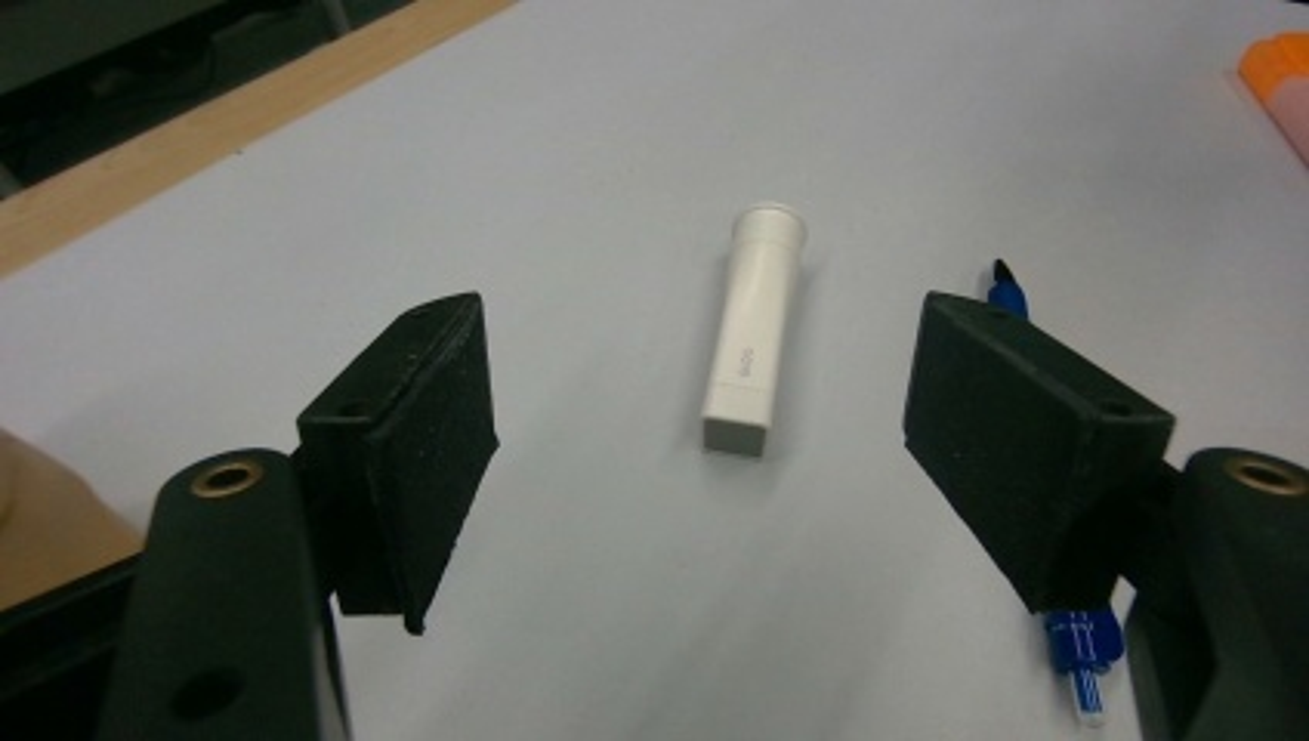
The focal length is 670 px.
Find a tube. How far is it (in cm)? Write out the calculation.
Pixel: (754, 328)
Edges: (720, 323), (781, 334)
Apparent span = sqrt((781 - 720)**2 + (334 - 323)**2) = 62 px
True span ~ 1.9 cm
Depth = focal length * true span / apparent span = 670 * 1.9 / 62 = 20.5 cm
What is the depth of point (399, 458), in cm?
7.6
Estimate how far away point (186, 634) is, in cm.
5.4
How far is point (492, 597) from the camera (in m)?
0.175
